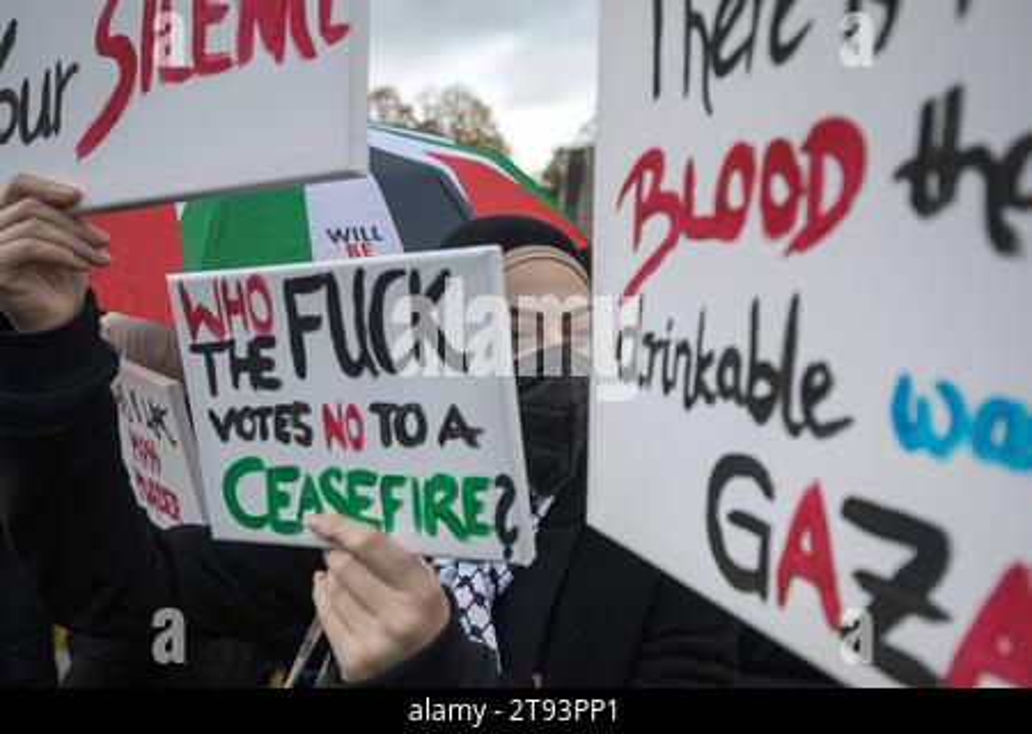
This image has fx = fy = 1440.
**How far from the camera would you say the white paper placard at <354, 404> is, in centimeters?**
137.5 centimeters

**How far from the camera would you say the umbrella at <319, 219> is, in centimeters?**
252.5 centimeters

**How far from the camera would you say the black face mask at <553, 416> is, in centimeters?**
161.2 centimeters

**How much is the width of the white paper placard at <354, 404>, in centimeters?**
35.9 centimeters

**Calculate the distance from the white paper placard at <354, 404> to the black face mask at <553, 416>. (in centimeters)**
30.8 centimeters

